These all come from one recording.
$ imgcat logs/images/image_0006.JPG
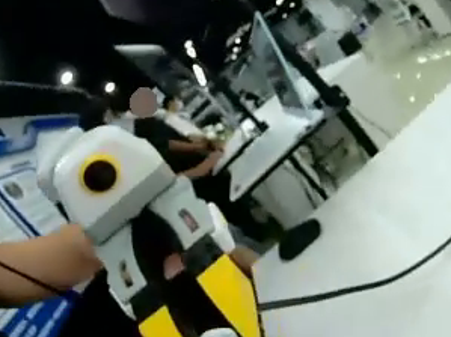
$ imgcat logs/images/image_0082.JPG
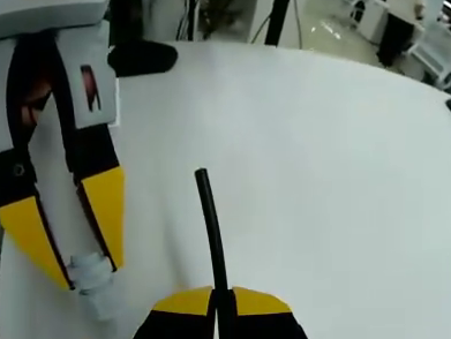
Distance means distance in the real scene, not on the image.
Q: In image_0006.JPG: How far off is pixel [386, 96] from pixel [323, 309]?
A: Approximately 2.04 metres.
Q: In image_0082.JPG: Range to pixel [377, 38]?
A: 2.96 metres.
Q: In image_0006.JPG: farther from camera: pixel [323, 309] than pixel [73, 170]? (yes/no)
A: Yes.
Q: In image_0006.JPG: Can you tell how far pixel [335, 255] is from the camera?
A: About 0.48 metres.
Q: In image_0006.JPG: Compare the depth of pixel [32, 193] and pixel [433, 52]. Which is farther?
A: I think pixel [433, 52].
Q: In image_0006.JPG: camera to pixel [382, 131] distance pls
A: Approximately 1.94 metres.
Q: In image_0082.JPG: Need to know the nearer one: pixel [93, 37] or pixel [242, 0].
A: Going with pixel [93, 37].
